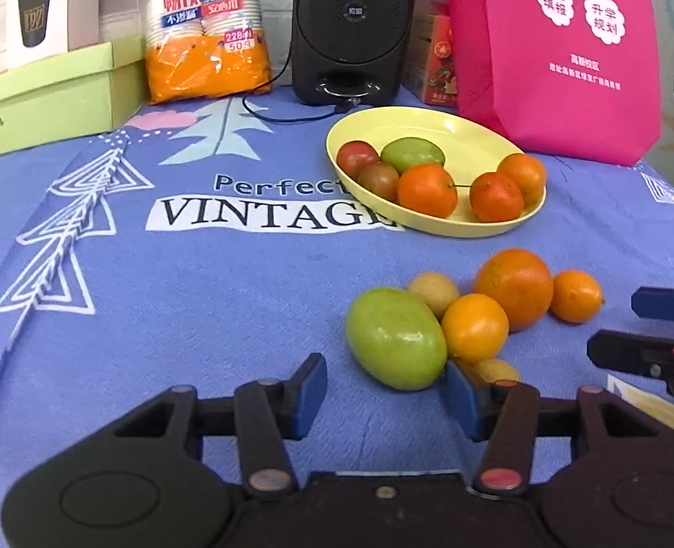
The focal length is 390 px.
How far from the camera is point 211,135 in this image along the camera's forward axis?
34.2 centimetres

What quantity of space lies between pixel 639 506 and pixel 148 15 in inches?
20.60

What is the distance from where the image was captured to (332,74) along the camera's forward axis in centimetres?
39.3

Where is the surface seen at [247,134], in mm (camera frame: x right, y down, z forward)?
(-86, -128, 346)

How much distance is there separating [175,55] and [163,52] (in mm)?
16

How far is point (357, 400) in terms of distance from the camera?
6.40 inches

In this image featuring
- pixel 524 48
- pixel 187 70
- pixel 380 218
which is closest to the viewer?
pixel 380 218

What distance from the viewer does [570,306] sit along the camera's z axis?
0.632 feet

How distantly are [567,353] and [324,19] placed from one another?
0.378 meters

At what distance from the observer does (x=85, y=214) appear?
0.792 feet

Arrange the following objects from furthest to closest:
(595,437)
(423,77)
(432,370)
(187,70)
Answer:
(423,77)
(187,70)
(432,370)
(595,437)

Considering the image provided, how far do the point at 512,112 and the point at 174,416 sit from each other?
0.382m

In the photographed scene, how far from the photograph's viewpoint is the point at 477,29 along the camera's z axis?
32.3 cm

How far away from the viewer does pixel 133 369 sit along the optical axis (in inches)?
6.38

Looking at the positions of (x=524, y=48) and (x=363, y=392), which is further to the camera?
(x=524, y=48)

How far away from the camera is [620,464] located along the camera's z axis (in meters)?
0.052

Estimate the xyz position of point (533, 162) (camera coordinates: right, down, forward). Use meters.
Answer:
(0.154, -0.089, 0.276)

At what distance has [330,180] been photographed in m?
0.297

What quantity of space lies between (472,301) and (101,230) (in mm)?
233

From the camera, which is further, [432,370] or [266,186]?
[266,186]

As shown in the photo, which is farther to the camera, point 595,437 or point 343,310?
point 343,310

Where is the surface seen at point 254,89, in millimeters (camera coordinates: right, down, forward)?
(-100, -210, 412)

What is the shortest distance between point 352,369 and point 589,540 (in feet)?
0.459
